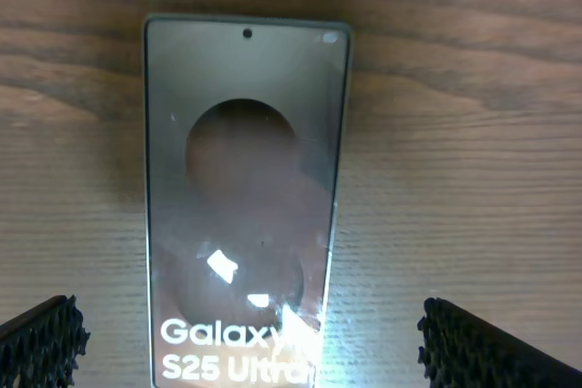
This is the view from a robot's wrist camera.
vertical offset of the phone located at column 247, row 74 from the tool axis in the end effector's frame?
5.5 cm up.
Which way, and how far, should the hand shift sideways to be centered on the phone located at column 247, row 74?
0.3 cm left.
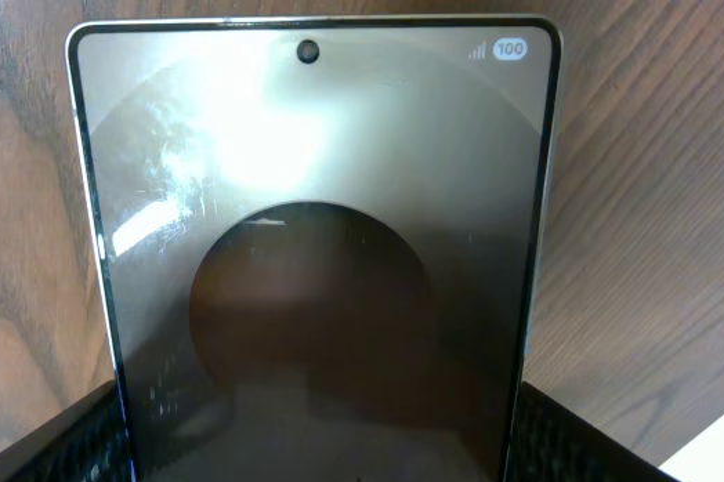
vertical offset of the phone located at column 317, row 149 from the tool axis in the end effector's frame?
5.4 cm up.
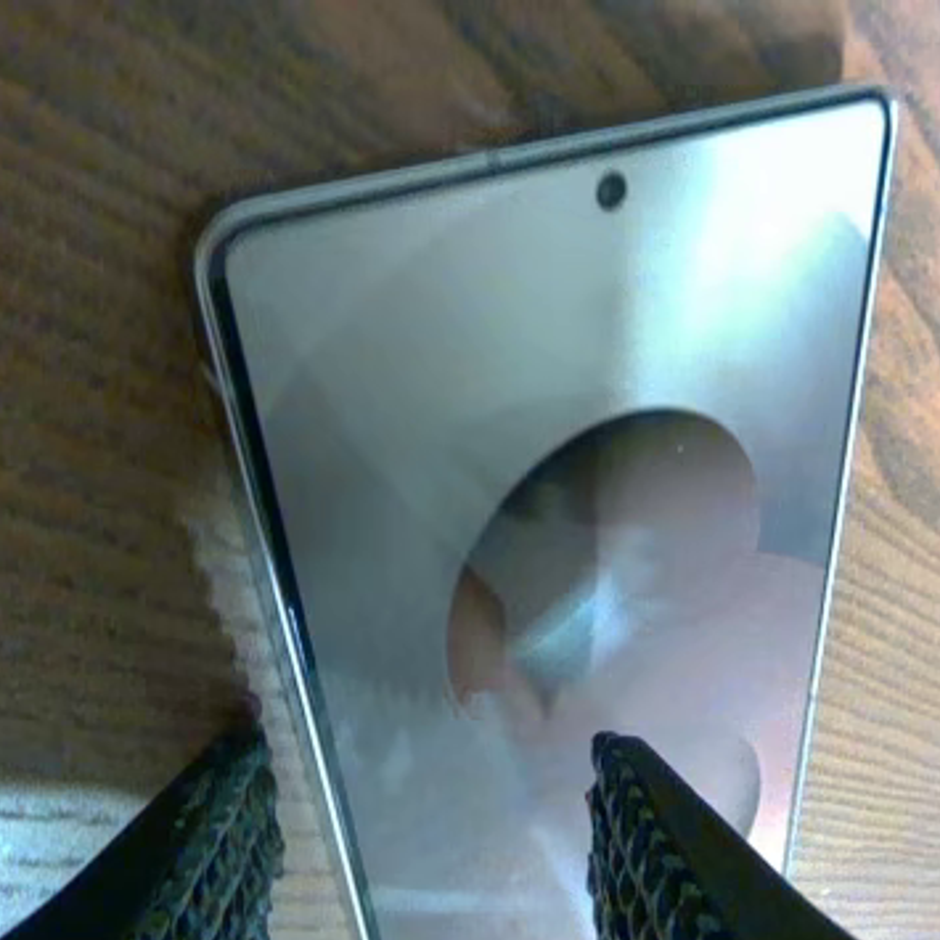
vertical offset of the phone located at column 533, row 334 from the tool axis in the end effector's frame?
4.8 cm up.
